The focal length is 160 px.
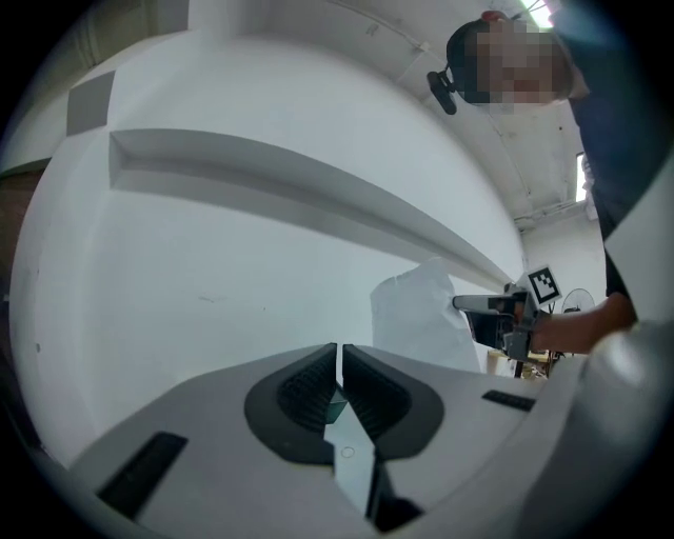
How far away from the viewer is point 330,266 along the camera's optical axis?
21.61 inches

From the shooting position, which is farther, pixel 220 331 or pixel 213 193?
pixel 213 193

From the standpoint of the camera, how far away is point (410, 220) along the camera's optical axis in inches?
25.72

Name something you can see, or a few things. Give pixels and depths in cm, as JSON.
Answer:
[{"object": "white wall", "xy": [210, 263], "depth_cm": 39.4}]

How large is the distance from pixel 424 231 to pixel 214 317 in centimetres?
91.1

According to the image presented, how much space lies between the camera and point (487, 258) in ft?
2.88

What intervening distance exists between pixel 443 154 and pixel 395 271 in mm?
1000

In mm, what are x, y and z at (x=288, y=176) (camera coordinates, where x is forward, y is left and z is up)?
(483, 172, 312)

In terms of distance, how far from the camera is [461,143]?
1310 millimetres

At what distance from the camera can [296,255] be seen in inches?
19.97

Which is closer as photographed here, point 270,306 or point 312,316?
point 270,306

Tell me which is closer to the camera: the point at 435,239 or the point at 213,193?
the point at 213,193

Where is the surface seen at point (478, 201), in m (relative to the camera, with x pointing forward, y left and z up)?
(1.020, -1.171, 0.557)

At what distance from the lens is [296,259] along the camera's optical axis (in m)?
0.51

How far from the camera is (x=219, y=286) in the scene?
1.307 ft

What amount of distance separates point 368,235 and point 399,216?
0.541 feet

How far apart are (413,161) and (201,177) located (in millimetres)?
885

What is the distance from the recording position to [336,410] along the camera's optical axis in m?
0.34
